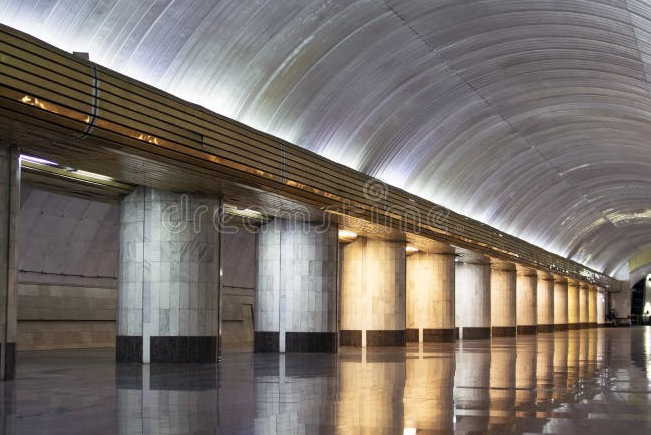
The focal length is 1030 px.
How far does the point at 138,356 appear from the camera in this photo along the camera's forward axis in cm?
2049

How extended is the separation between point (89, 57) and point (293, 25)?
427 cm

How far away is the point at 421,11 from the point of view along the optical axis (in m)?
19.3

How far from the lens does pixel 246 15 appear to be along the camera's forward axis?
17.0 metres

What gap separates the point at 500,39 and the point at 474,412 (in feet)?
43.0

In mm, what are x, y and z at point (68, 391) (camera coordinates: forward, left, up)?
(12568, 3130, -2119)

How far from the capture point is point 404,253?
107 ft

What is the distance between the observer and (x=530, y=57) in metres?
23.4

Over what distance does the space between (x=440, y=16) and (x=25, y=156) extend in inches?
321

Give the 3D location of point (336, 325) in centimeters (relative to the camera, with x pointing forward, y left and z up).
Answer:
(2631, -28, -275)

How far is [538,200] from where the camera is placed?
43.4 m

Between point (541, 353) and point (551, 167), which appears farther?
point (551, 167)

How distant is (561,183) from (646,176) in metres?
3.52

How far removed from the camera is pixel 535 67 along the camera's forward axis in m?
24.4

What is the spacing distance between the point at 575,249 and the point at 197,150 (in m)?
48.1

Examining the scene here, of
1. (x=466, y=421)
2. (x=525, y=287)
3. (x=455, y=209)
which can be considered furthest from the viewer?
(x=525, y=287)

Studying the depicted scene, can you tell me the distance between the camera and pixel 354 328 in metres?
32.4

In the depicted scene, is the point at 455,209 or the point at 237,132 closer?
the point at 237,132

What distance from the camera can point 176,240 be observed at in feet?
67.3

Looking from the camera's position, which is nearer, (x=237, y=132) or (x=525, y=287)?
(x=237, y=132)

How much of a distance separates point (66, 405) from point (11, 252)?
17.2ft

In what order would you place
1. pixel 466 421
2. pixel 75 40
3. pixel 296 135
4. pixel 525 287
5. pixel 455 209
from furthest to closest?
pixel 525 287 > pixel 455 209 > pixel 296 135 > pixel 75 40 > pixel 466 421

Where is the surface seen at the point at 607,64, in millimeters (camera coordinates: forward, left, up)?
(23038, -6279, 3407)
